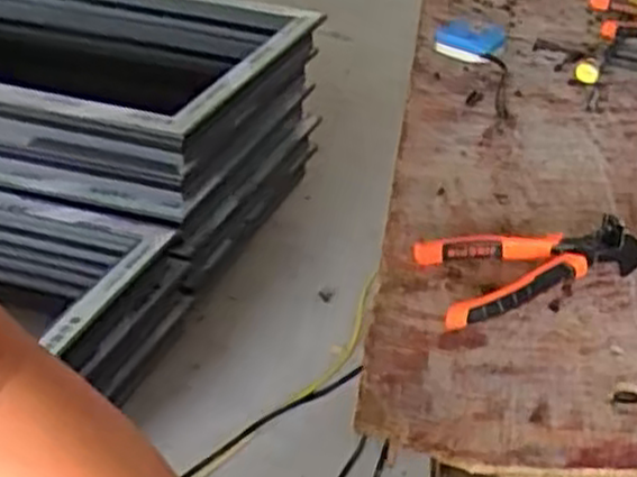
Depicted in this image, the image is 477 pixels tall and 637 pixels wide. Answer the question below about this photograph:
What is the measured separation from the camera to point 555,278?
1.986ft

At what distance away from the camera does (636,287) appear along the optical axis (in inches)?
24.34

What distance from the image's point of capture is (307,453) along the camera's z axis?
58.44 inches

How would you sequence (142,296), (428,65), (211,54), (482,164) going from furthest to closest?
(211,54), (142,296), (428,65), (482,164)

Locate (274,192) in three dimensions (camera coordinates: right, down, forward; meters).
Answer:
(-0.079, -0.092, 1.747)

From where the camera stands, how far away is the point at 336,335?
1.71 meters

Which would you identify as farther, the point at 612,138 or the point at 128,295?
the point at 128,295

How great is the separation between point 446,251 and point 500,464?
19.1cm

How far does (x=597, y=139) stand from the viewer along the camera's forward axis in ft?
2.65

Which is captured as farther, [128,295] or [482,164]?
[128,295]

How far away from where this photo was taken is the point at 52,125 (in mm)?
1459

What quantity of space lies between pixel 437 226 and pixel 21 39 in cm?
152.2

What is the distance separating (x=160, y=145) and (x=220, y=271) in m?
0.36

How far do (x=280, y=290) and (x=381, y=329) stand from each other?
125.4cm

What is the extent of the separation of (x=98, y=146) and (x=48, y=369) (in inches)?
43.38

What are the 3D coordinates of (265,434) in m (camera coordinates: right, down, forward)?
(-0.086, 0.346, 1.565)

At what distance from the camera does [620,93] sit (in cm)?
88.1

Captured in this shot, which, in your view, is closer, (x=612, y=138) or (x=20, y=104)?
(x=612, y=138)

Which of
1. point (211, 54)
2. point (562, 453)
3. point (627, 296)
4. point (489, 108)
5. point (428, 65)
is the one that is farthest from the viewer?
point (211, 54)

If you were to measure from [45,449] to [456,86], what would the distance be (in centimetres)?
63.2

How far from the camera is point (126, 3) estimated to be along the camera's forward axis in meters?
1.89

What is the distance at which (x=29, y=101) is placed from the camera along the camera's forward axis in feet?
4.78

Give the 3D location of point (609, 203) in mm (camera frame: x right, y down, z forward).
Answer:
(248, -30, 703)
